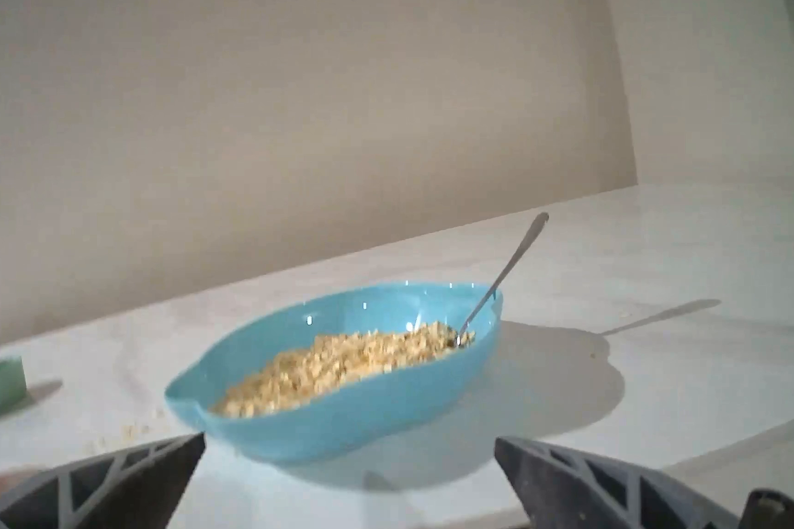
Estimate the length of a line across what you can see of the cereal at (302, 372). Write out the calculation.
Physical size ≈ 18.5 cm
Opposite edges: (217, 402), (443, 324)
Size in pixels = √((443 − 217)² + (402 − 324)²) = 239 px
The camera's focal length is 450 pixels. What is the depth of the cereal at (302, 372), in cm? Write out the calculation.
Depth = focal length × physical size ÷ size in pixels = 450 × 18.5 ÷ 239 = 34.8 cm
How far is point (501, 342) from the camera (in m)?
0.342
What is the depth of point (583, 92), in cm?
103.5
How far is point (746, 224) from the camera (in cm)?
41.8
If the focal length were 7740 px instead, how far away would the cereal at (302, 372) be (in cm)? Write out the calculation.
Depth = focal length × physical size ÷ size in pixels = 7740 × 18.5 ÷ 239 = 599.1 cm
